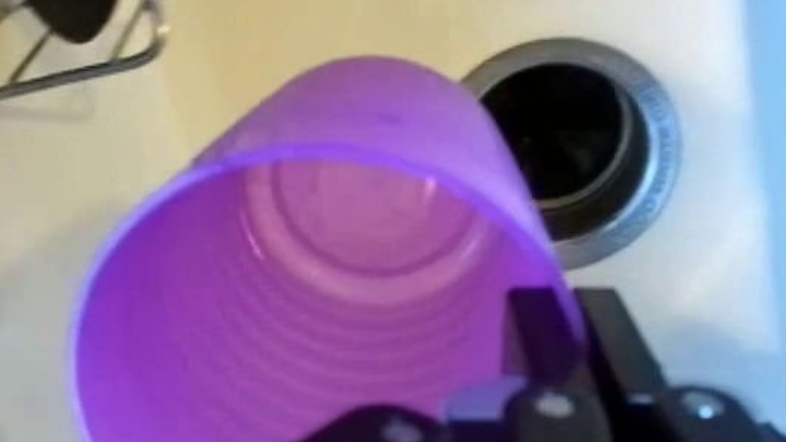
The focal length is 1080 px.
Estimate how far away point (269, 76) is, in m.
0.483
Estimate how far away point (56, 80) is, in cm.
34.9
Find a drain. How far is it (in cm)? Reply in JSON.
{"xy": [591, 147], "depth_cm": 50.6}
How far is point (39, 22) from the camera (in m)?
0.365
